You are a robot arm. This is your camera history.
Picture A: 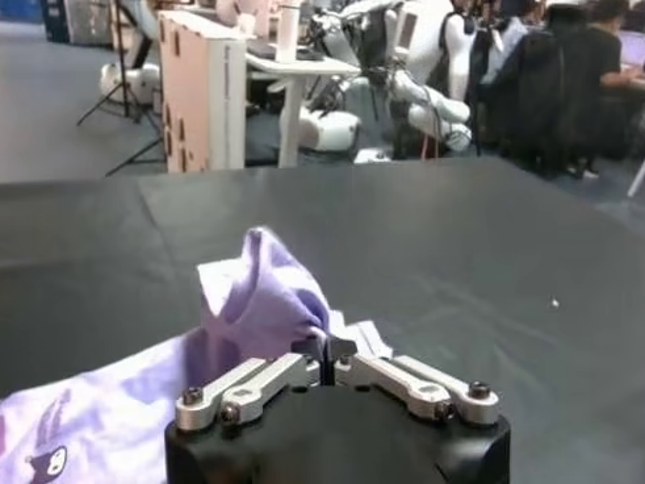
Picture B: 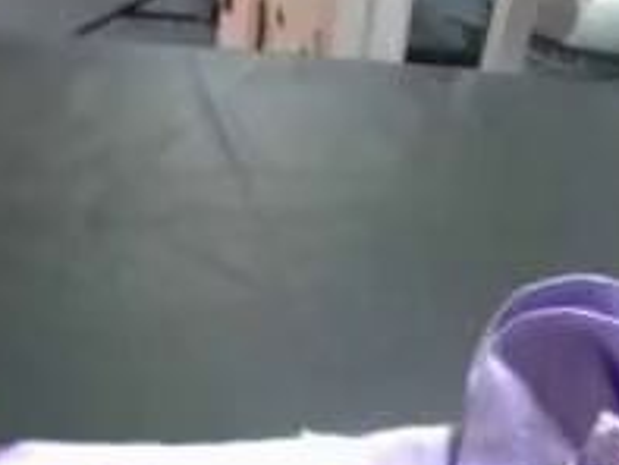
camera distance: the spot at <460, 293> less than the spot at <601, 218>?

Yes.

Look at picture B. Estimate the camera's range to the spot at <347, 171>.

54.1cm.

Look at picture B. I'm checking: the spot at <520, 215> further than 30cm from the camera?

Yes.

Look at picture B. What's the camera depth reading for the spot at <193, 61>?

60.8cm.

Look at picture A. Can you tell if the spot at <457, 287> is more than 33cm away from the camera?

Yes.

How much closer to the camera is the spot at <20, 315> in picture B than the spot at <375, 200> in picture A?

18.9cm.

